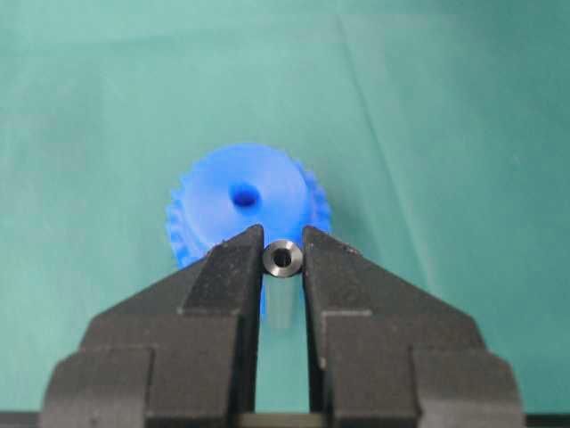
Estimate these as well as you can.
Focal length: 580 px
<question>How far is the silvery shaft located at <283, 259> away from the spot at pixel <133, 246>?</question>
<answer>17.5 cm.</answer>
<question>How much extra distance from the camera does the spot at pixel <121, 155> have compared with the spot at pixel <194, 403>?</question>
<answer>25.6 cm.</answer>
<question>Tell me the distance from the viewpoint to the silvery shaft located at <283, 259>.</question>
<answer>14.9 cm.</answer>
<question>Which is nearest the camera out of the spot at pixel <39, 21> and the spot at pixel <389, 174>?</question>
<answer>The spot at pixel <389, 174>.</answer>
<question>I'd like the distance from the camera to the spot at pixel <133, 246>.</question>
<answer>30.5 cm.</answer>
<question>The spot at pixel <134, 193> is how far from the camera?</question>
<answer>32.2 cm.</answer>
<question>How distant is the spot at pixel <389, 174> from the spot at pixel <134, 193>?</question>
<answer>14.3 cm.</answer>
